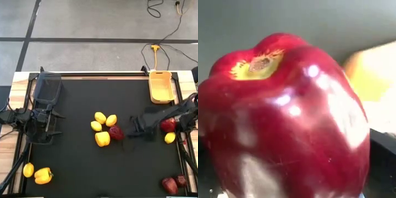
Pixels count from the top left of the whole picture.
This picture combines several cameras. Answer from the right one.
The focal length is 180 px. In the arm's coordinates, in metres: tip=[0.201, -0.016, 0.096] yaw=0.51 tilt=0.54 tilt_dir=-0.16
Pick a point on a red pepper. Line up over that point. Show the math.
Red pepper: at (283, 115)
Going straight down, the gripper lands at: (236, 50)
Offset right in the picture ~ -0.021 m (measured in the arm's xy plane; from this camera angle, the point appears right of the landing spot)
Offset up in the picture ~ 0.044 m (measured in the arm's xy plane; from this camera angle, the point appears below the landing spot)
Picture right, in the arm's axes = (cos(yaw), sin(yaw)) = (cos(0.51), sin(0.51)) = (0.873, 0.488)
Picture up, in the arm's axes = (-sin(yaw), cos(yaw)) = (-0.488, 0.873)
Move = offset right * picture right + offset up * picture up = -0.021 * (0.873, 0.488) + 0.044 * (-0.488, 0.873) = (-0.040, 0.028) m
New position = tip + move = (0.201, -0.016) + (-0.040, 0.028) = (0.161, 0.012) m
Distance to move = sqrt((-0.040)**2 + 0.028**2) = 0.049 m
Lined up before moving (within 0.02 m)? 0.049 >= 0.02, so no
